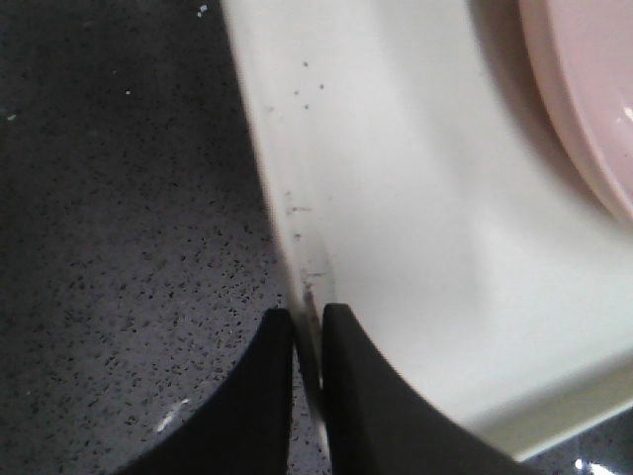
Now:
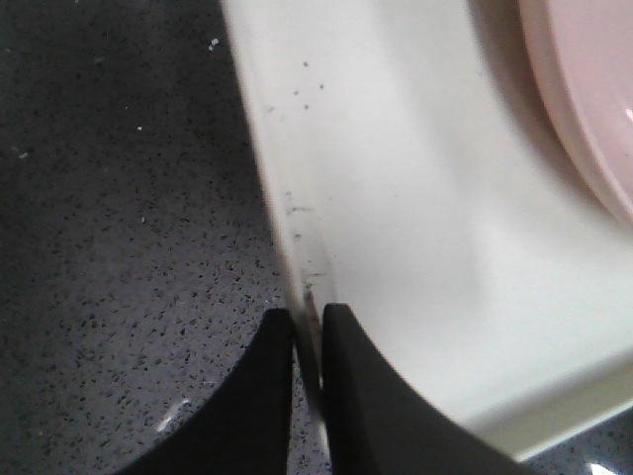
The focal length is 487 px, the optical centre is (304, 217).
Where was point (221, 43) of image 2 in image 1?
[218, 34]
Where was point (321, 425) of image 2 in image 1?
on the gripper
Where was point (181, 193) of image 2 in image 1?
[176, 186]
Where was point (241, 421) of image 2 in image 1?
on the gripper
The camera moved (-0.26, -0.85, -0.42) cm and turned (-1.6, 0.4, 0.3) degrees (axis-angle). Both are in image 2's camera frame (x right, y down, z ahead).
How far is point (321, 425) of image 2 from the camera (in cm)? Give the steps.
Same point in image 1: it moves with the camera, so can't triangulate
Estimated depth ≈ 11.1 cm
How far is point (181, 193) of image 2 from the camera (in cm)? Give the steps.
Same point in image 1: (176, 186)
Lens distortion: small
Without the rotation = (176, 186) rotated by (1.6, -0.4, -0.3) degrees = (172, 173)
Parallax in y = 173 − 193 = -20 px
Pixels from centre = 173 − 217 = -44 px
Depth = (focal length × move down − pixels from centre × move ahead) ÷ parallax = (487 × (-0.85) − (-44) × (-0.42)) ÷ (-20) = (-413.95 − 18.48) ÷ (-20) = -432.43 ÷ (-20) = 21.6 cm
